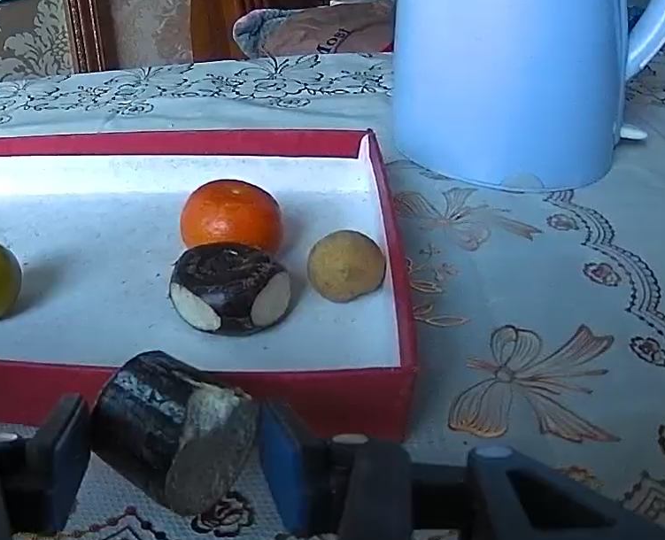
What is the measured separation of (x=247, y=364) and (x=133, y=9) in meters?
1.078

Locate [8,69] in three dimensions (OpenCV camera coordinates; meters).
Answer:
(-0.507, -0.325, 0.929)

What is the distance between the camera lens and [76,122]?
1.510ft

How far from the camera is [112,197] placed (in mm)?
343

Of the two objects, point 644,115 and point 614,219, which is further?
point 644,115

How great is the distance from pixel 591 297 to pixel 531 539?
8.76 inches

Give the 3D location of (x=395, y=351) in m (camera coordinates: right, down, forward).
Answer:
(0.023, 0.029, 0.240)

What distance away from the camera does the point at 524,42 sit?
1.104ft

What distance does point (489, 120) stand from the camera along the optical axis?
1.176 ft

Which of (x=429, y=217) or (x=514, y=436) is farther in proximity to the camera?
(x=429, y=217)

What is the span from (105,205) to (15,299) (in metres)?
0.099

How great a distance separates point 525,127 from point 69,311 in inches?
10.17

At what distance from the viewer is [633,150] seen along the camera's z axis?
42.5cm

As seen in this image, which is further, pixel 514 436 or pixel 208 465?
pixel 514 436

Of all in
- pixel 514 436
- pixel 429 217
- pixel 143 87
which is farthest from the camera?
pixel 143 87

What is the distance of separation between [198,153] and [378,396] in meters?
0.204

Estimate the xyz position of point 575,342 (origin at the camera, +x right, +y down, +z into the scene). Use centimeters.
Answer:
(9.6, 2.8, 24.6)

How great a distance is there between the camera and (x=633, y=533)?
69 millimetres

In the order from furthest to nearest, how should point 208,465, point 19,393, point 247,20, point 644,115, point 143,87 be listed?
point 247,20, point 143,87, point 644,115, point 19,393, point 208,465

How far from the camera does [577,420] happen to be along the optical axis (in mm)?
210

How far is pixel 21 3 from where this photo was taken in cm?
90.6

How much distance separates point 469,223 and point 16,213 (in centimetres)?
24.2

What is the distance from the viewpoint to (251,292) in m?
0.233
